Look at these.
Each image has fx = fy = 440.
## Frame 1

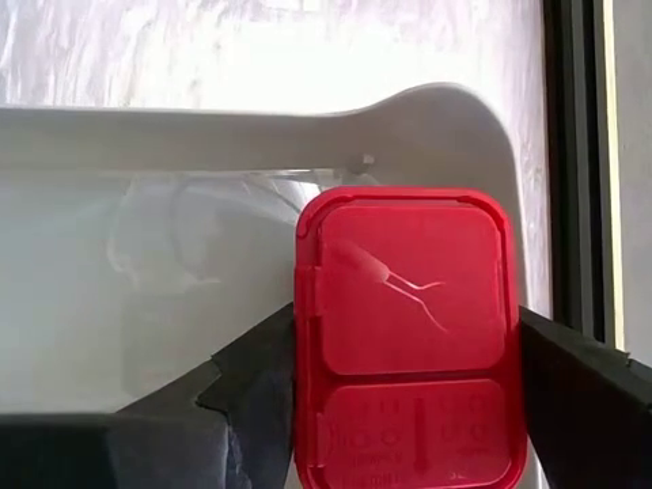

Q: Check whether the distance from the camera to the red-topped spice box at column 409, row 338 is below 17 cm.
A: yes
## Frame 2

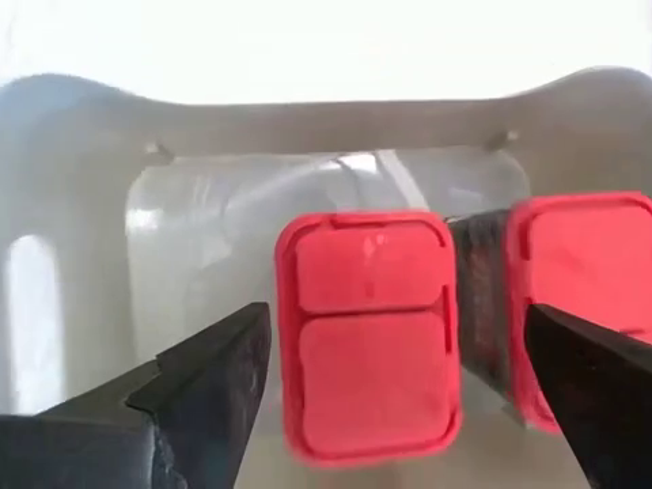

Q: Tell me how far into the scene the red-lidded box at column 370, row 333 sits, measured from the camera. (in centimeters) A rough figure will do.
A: 11 cm
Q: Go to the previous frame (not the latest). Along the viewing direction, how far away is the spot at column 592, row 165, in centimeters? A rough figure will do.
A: 21 cm
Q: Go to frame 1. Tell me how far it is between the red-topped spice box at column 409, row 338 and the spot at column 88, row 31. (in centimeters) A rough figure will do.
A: 18 cm
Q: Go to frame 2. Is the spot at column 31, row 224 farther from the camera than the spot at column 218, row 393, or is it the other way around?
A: the spot at column 31, row 224
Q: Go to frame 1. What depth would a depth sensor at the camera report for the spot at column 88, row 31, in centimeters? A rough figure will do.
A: 18 cm
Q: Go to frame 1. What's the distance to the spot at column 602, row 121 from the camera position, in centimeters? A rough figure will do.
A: 21 cm
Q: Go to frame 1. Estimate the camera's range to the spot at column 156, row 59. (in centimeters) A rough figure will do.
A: 19 cm
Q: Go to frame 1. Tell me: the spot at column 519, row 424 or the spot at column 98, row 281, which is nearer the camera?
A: the spot at column 519, row 424
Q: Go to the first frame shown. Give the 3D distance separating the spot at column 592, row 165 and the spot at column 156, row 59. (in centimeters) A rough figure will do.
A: 21 cm
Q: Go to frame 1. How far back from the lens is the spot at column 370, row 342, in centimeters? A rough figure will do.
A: 9 cm
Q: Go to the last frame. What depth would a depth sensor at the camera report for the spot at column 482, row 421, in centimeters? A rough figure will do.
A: 19 cm
